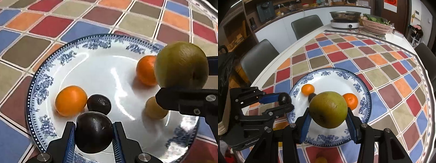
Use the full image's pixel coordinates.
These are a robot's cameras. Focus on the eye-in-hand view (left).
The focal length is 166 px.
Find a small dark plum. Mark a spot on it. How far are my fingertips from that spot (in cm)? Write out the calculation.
Where the fingertips would meet: at (93, 127), depth ~ 13.1 cm
Small dark plum: at (99, 104), depth ~ 16.8 cm
Forward = object depth - fingertip depth = 16.8 - 13.1 = 3.7 cm
Right of the fingertips ~ 0.6 cm
Down from the fingertips ~ -1.5 cm
Total distance = sqrt(forward**2 + right**2 + down**2) = sqrt(3.7**2 + 0.6**2 + (-1.5)**2) = 4.0 cm
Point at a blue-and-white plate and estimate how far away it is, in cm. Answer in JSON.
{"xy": [44, 87], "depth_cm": 19.9}
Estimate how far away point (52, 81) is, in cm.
20.7
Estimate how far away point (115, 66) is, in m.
0.227
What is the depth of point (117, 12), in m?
0.324
